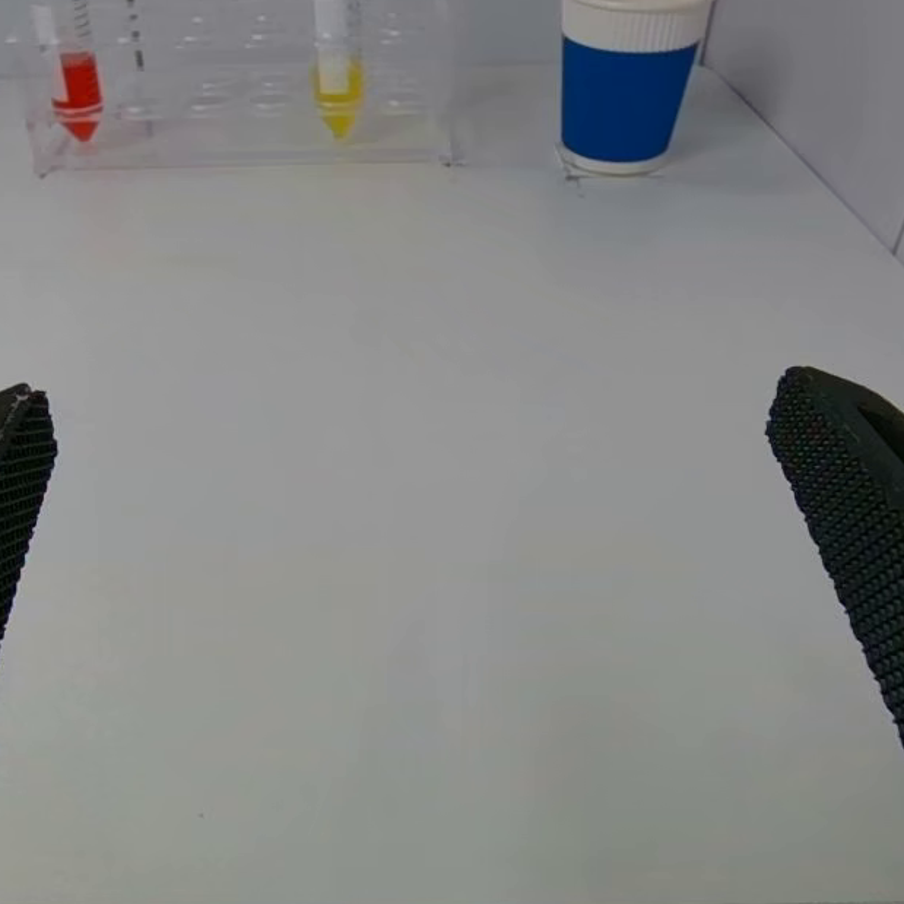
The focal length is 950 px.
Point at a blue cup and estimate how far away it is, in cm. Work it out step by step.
Pixel: (633, 12)
Opposite edges: (562, 70), (691, 70)
Size in the image = 691 - 562 = 129 px
Physical size ≈ 6.4 cm
Distance = focal length * physical size / size in the image = 950 * 6.4 / 129 = 47.1 cm
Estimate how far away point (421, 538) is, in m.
0.30
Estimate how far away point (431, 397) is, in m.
0.36
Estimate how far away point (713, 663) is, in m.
0.26
